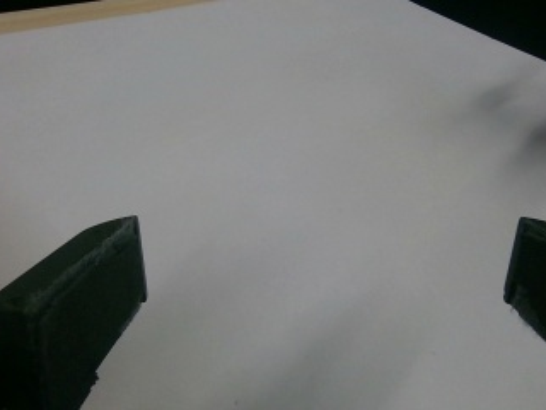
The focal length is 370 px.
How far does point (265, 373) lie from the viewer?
17.2 cm

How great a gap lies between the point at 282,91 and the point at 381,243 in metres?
0.179

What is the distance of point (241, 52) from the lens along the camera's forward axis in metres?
0.382

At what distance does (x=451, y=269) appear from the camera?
0.228 meters

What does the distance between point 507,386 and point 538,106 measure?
34.4cm

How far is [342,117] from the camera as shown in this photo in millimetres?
326

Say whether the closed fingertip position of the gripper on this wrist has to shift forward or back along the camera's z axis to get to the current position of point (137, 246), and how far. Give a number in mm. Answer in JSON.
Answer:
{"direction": "back", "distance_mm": 27}

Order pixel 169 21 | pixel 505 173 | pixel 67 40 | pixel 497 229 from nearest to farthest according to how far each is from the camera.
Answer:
pixel 497 229
pixel 505 173
pixel 67 40
pixel 169 21

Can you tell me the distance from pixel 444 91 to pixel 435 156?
12.3cm

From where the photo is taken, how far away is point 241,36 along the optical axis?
0.406m

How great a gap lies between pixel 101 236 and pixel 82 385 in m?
0.027

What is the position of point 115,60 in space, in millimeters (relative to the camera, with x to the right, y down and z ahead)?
(-142, -130, 337)

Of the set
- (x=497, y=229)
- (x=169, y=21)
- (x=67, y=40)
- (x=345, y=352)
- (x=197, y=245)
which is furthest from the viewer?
(x=169, y=21)

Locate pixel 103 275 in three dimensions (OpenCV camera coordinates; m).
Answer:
(-0.032, 0.014, 0.072)

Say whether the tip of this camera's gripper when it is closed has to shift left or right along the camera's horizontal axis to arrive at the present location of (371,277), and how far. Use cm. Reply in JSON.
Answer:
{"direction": "right", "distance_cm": 4.2}

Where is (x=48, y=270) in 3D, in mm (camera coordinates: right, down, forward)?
(-38, 11, 64)

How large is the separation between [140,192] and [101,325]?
17.6 centimetres

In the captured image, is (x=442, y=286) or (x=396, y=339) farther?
(x=442, y=286)

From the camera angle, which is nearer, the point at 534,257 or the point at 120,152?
the point at 534,257

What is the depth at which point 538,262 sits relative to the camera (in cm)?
7.5

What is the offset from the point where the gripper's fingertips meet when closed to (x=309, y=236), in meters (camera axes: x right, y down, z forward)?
(0.007, 0.013, 0.119)

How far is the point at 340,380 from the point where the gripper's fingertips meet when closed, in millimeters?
100

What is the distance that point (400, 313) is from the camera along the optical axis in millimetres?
202

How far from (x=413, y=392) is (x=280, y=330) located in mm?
70

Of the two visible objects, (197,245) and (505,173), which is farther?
(505,173)

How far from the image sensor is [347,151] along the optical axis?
0.965ft

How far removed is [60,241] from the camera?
0.204 m
